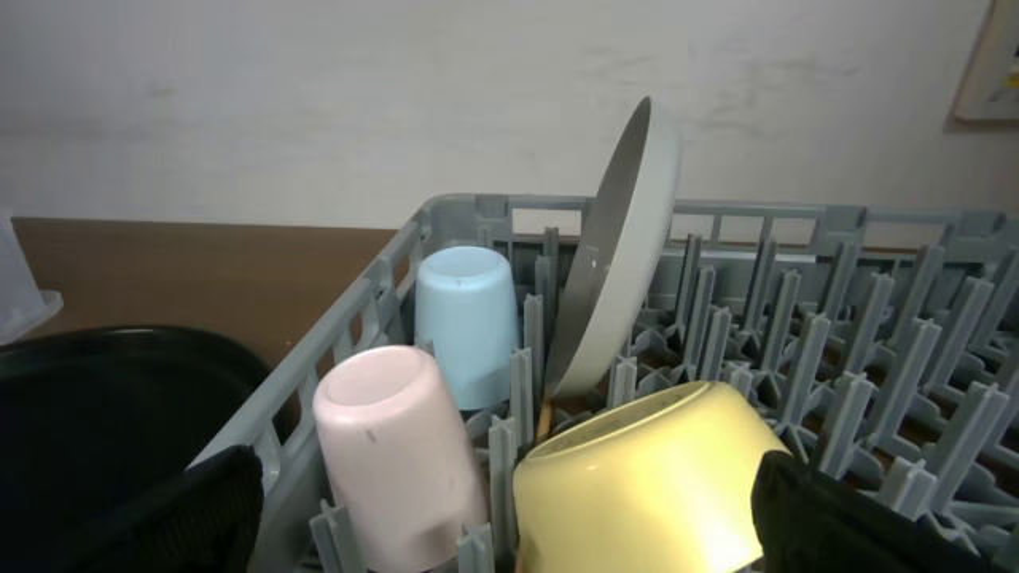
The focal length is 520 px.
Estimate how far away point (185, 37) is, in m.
0.589
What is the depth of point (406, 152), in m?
0.609
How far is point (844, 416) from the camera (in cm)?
25.0
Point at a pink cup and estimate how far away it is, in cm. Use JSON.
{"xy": [402, 467], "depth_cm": 21.5}
